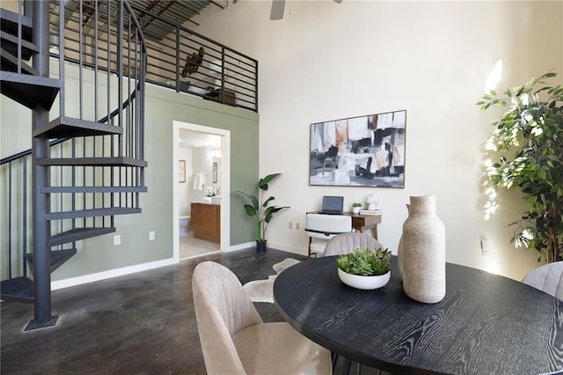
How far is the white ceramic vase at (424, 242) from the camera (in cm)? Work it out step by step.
Edges: (420, 195), (422, 302)
Physical span ≈ 39.5 cm
Span in pixels = √((422 - 420)² + (302 - 195)²) = 107 px
Focal length ≈ 270 px
Distance from the camera = focal length · physical span / span in pixels = 270 · 39.5 / 107 = 99.7 cm
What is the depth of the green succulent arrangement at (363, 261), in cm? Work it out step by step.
Edges: (336, 262), (390, 260)
Physical span ≈ 23.4 cm
Span in pixels = √((390 - 336)² + (262 - 260)²) = 54 px
Distance from the camera = focal length · physical span / span in pixels = 270 · 23.4 / 54 = 117.0 cm
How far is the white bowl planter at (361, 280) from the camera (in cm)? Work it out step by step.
Edges: (338, 276), (390, 278)
Physical span ≈ 21.4 cm
Span in pixels = √((390 - 338)² + (278 - 276)²) = 52 px
Distance from the camera = focal length · physical span / span in pixels = 270 · 21.4 / 52 = 111.1 cm
